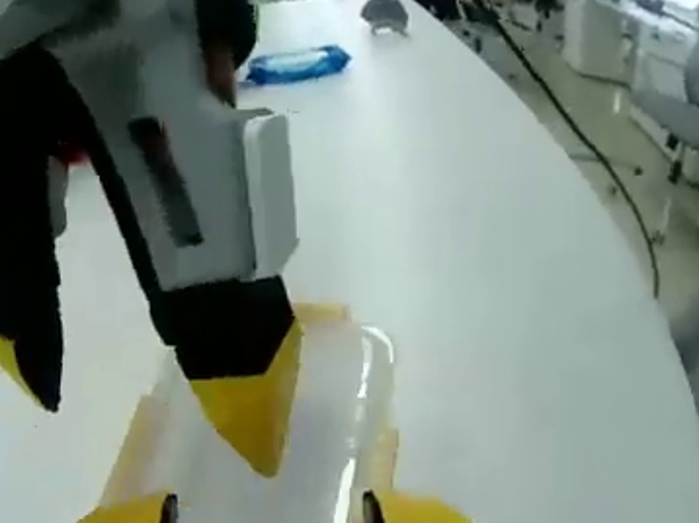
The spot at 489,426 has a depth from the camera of 22.6 centimetres.
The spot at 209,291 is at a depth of 8.4 centimetres.
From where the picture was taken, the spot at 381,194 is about 39.6 centimetres away.
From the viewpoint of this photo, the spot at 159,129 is 7.0 centimetres away.
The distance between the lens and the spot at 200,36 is 6.5 centimetres.
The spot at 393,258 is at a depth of 33.2 centimetres.
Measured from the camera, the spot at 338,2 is 134.6 centimetres away.
